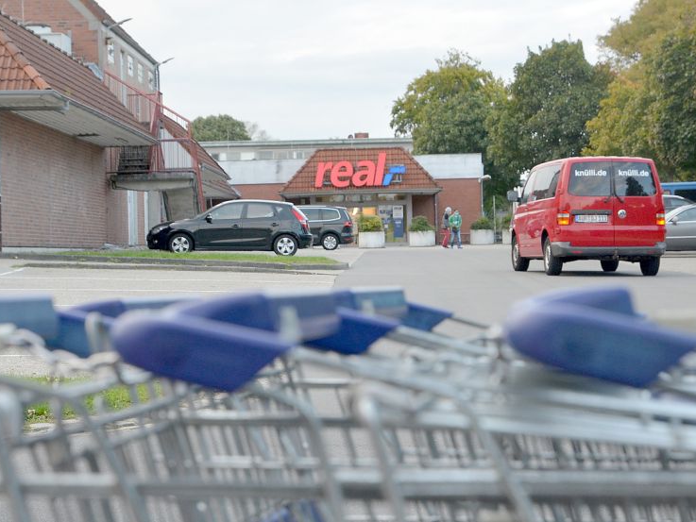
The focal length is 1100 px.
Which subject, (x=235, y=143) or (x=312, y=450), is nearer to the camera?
(x=312, y=450)

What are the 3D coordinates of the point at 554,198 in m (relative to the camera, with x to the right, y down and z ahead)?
(3.61, -1.09, 19.26)

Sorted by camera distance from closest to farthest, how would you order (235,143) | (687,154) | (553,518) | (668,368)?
(668,368) < (553,518) < (687,154) < (235,143)

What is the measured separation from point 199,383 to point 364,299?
2.62 feet

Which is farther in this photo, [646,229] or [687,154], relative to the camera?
[687,154]

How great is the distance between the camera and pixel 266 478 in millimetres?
2149

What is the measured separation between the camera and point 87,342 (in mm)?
2181

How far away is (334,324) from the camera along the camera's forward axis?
1.88m

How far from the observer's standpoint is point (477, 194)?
62.2 m

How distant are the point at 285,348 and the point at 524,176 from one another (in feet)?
89.0

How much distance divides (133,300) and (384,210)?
2354 inches

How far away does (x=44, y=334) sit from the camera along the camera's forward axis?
205 centimetres

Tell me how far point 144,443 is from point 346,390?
0.56 meters

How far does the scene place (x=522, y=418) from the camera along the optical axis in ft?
5.18

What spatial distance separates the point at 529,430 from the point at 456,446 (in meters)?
0.63

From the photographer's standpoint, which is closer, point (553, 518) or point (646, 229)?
point (553, 518)

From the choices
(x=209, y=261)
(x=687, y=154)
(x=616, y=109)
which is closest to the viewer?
(x=209, y=261)

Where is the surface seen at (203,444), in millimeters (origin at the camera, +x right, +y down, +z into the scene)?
(-264, 335, 1998)

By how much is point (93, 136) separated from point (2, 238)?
6.61m

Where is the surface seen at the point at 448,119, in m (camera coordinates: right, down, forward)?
(7.16, -10.14, 78.76)

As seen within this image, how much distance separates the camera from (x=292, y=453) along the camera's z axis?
2.12 m

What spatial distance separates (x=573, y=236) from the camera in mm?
18927

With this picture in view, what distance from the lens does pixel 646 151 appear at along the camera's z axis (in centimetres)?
5229
